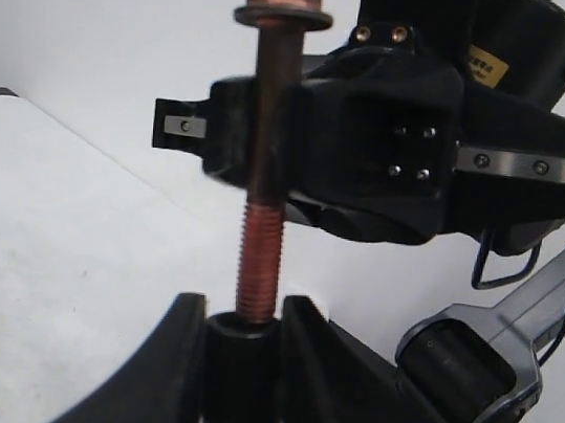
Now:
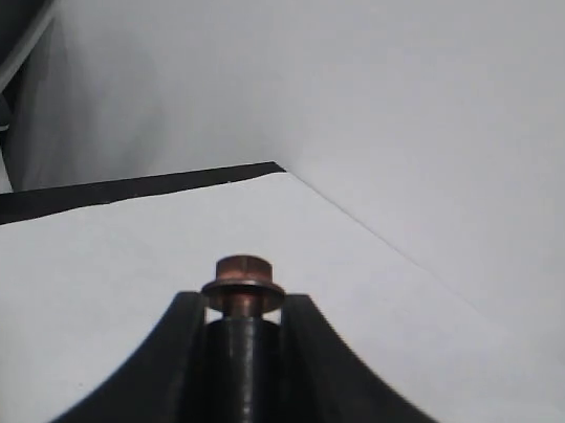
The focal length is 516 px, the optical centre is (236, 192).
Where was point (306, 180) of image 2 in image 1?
[44, 106]
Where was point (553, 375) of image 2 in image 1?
hidden
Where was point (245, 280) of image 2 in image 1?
moved
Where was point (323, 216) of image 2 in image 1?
[58, 137]
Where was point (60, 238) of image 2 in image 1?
out of view
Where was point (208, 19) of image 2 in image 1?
out of view
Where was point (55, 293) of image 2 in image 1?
out of view
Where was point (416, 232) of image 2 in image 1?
[150, 152]
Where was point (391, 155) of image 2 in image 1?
[124, 77]
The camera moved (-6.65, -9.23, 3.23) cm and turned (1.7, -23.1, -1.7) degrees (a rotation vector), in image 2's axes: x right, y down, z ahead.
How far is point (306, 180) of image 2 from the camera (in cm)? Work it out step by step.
Match in image 1: (44, 106)
Lens distortion: small
Without the rotation = (44, 106) rotated by (-1.7, 23.1, 1.7) degrees = (263, 124)
Parallax in y = 124 - 180 = -56 px
Pixels from centre = 124 - 192 = -68 px
Depth = (focal length × move down - pixels from centre × move ahead) / parallax = (516 × (-9.23) - (-68) × 3.23) / (-56) = (-4762.68 - (-219.64)) / (-56) = -4543.04 / (-56) = 81.1 cm
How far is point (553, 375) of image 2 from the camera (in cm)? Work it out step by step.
Match in image 1: hidden, so can't triangulate
Depth by eye ≈ 62.3 cm
